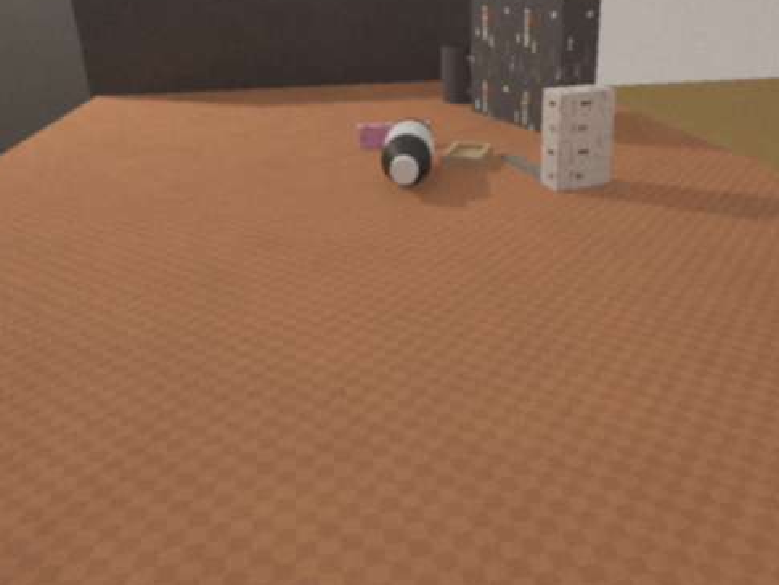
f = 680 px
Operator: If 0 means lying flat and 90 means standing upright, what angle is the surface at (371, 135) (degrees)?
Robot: 89
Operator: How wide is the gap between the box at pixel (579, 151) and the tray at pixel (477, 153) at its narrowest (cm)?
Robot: 9.2
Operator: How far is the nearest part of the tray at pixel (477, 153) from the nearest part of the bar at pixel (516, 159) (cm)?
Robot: 1.0
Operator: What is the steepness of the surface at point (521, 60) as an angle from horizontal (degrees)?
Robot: 90
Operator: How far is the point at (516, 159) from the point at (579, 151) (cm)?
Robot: 14.0
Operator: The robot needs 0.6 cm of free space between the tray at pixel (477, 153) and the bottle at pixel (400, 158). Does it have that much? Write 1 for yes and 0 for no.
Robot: 1
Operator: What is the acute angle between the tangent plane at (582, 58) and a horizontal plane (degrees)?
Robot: 90
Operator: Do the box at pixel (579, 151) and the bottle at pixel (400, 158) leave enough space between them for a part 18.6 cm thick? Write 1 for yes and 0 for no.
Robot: 0
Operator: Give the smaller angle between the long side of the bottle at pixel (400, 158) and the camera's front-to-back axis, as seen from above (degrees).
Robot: 6
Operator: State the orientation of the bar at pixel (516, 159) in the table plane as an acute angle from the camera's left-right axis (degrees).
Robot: 75
